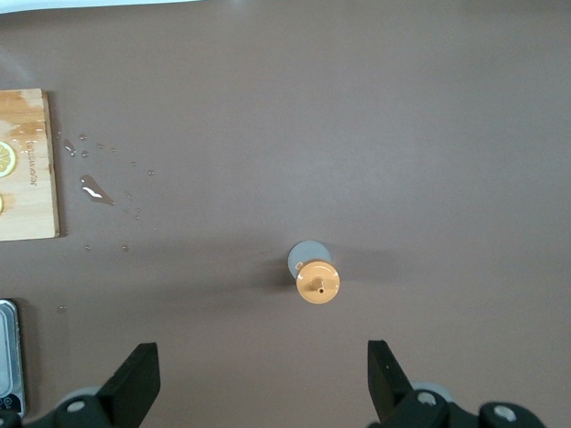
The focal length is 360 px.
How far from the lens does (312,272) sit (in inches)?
16.96

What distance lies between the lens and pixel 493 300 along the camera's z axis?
59.4 centimetres

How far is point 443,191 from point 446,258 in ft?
0.37

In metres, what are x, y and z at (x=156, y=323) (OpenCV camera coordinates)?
(-0.218, 0.184, 0.593)

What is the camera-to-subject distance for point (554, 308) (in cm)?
59.5

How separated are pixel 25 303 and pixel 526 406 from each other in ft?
2.86

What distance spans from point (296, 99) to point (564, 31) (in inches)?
17.91

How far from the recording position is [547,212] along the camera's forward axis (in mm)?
589

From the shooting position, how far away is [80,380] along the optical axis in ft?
1.96

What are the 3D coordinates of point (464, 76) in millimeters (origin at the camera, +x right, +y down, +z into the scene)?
(297, -228, 582)

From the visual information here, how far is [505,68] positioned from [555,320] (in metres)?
0.44

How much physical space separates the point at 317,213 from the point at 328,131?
137 mm

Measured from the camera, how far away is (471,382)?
23.56 inches

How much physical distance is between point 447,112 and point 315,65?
9.12 inches

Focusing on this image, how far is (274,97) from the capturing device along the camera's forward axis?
0.58 m

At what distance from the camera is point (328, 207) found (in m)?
0.59

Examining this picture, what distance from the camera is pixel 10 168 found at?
1.858 feet

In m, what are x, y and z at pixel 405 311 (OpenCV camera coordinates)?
(0.203, 0.165, 0.594)
